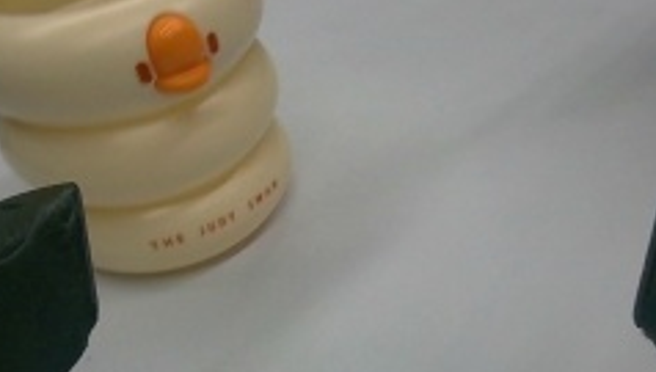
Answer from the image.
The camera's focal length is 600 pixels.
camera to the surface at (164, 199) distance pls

~203 millimeters.

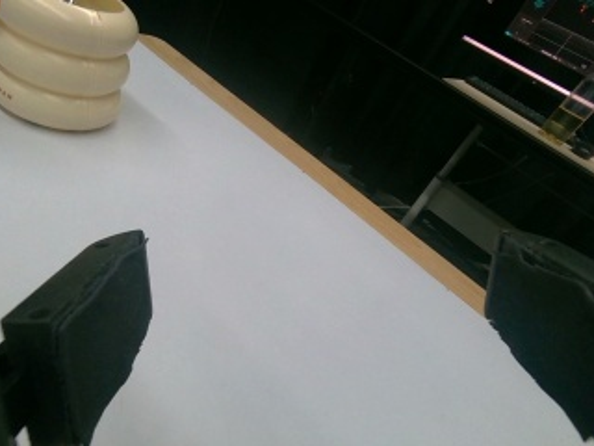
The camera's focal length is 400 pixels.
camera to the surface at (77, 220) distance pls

~262 millimeters.

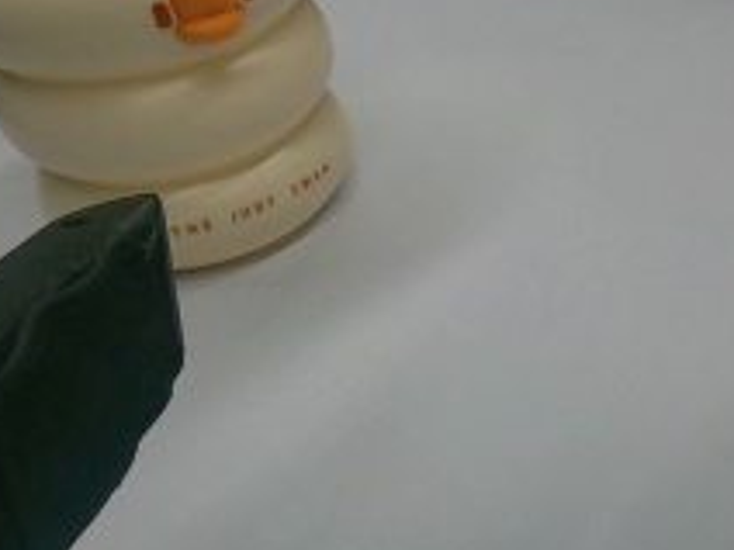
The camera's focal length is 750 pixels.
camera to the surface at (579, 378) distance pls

~186 millimeters.

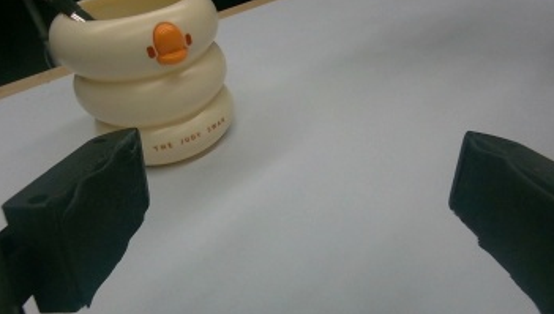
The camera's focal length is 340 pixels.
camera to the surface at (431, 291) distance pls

~153 millimeters.

